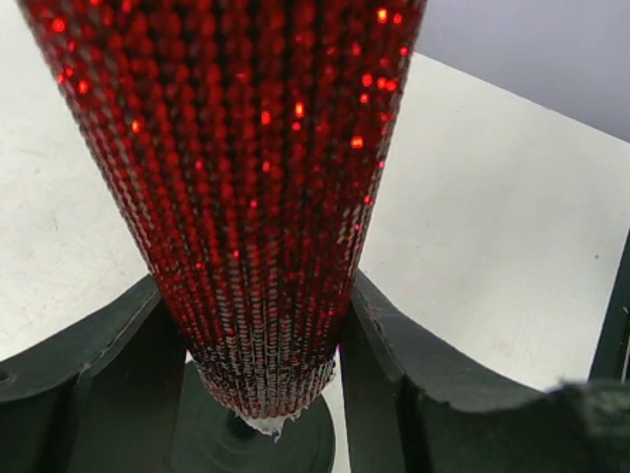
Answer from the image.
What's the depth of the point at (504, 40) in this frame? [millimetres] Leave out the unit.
650
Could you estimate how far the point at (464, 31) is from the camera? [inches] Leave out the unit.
26.1
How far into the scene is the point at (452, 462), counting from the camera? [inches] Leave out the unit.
2.1
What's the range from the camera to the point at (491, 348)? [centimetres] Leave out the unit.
40.1
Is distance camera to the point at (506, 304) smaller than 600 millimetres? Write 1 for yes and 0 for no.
1
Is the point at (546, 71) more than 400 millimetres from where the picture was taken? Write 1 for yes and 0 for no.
1
